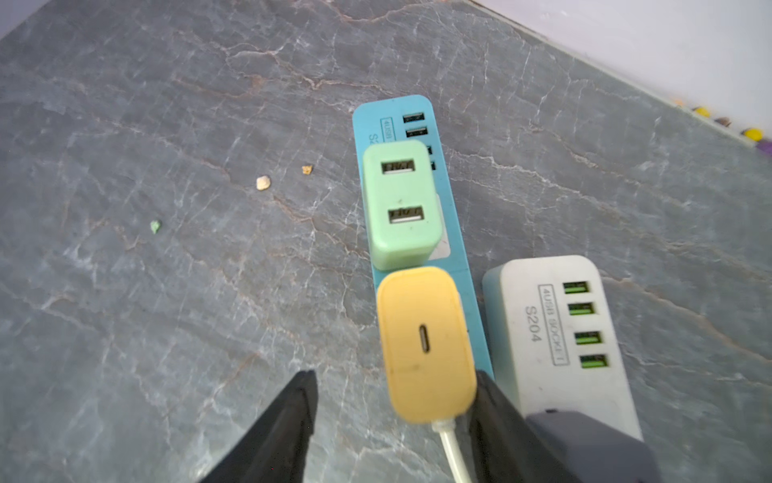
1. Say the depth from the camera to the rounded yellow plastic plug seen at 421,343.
7.9 cm
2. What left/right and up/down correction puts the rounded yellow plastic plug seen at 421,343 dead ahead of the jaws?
right by 1.0 cm; up by 2.6 cm
